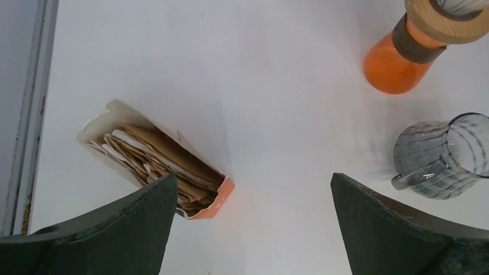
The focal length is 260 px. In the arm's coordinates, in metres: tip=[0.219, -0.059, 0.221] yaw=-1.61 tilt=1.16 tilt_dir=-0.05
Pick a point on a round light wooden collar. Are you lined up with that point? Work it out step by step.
Round light wooden collar: at (455, 30)
Spot straight below the gripper: (252, 204)
Offset right in the image ≈ 0.212 m
Offset up in the image ≈ 0.167 m
Image right, in the arm's axes = (cos(yaw), sin(yaw)) = (cos(-1.61), sin(-1.61)) = (-0.039, -0.999)
Image up, in the arm's axes = (-sin(yaw), cos(yaw)) = (0.999, -0.039)
Move = offset right * image right + offset up * image up = 0.212 * (-0.039, -0.999) + 0.167 * (0.999, -0.039) = (0.159, -0.218) m
New position = tip + move = (0.219, -0.059) + (0.159, -0.218) = (0.378, -0.277) m
Distance to move = sqrt(0.159^2 + (-0.218)^2) = 0.270 m
Lined up (within 0.02 m)? 0.270 >= 0.02, so no
